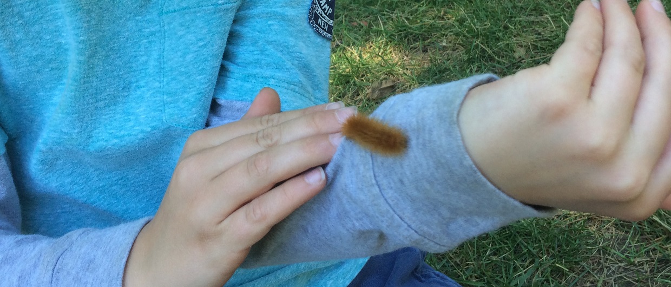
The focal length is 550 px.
approx. length of the brown fuzzy caterpillar near <375, 135>: 1.3 inches
object width the brown fuzzy caterpillar near <375, 135>: 0.6 inches
the brown fuzzy caterpillar near <375, 135> z-depth: 10.3 inches
